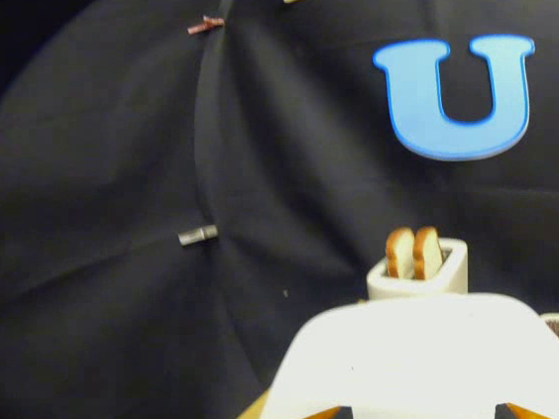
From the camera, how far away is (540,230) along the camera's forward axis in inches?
16.77

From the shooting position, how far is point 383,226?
0.635 metres

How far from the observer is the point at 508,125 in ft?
1.469

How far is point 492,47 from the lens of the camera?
449 millimetres

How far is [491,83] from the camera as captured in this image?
46.2 centimetres

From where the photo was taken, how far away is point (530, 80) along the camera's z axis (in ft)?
1.352

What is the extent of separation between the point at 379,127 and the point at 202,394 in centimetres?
88.4

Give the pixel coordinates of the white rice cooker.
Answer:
[427, 363]

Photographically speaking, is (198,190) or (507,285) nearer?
(507,285)

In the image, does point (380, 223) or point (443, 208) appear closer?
point (443, 208)

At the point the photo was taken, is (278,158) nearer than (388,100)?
No

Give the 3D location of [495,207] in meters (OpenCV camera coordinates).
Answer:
(0.386, -0.018, 0.481)

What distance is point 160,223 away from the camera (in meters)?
0.761

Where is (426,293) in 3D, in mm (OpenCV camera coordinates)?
(188, 124, 363)

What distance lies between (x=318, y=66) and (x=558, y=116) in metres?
0.537

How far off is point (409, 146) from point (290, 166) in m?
0.283

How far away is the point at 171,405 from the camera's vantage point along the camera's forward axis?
673 millimetres

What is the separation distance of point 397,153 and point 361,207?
152mm
